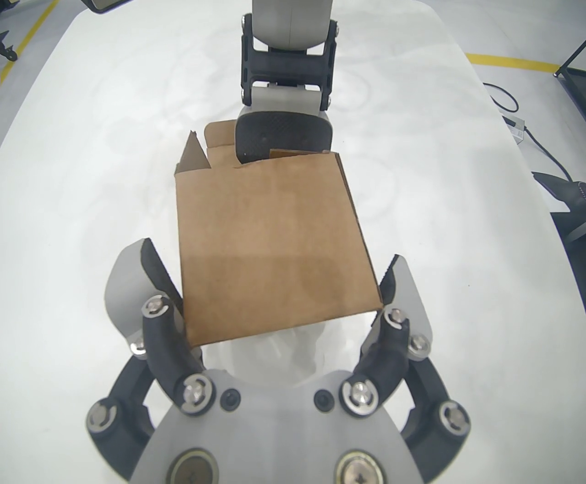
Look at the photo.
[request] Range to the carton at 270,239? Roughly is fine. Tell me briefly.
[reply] Looks like 4 in.
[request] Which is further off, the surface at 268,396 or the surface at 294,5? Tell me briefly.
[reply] The surface at 294,5 is farther.
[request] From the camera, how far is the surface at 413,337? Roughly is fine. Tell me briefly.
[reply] Estimated at 3 in.
